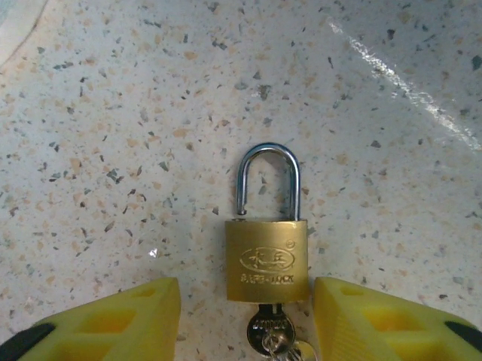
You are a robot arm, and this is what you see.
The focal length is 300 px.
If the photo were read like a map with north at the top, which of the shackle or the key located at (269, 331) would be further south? the key
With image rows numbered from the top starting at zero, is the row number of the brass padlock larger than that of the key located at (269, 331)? no
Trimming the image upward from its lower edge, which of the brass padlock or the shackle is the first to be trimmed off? the brass padlock
